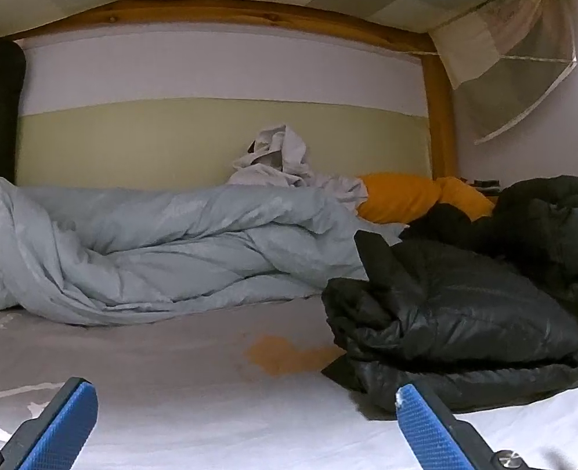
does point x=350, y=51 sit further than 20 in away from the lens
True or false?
True

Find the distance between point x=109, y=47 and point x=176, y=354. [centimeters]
~100.4 cm

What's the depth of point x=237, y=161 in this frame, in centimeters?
~98.8 cm

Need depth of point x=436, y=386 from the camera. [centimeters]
~27.2 cm

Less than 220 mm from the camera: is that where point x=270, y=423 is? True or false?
False

